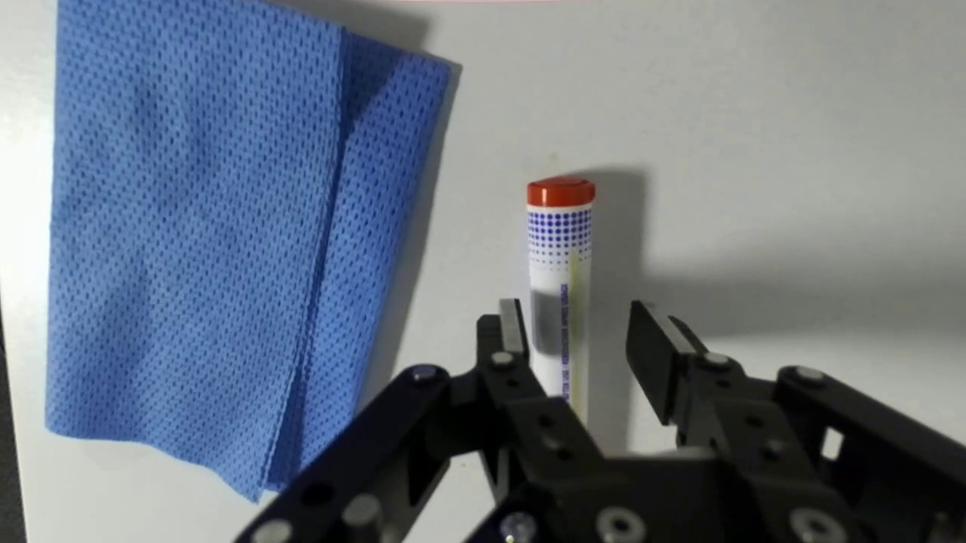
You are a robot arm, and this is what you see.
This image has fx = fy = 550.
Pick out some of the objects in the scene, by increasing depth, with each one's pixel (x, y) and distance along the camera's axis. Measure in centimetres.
white marker: [559, 209], 16.3 cm
blue cloth: [235, 185], 19.7 cm

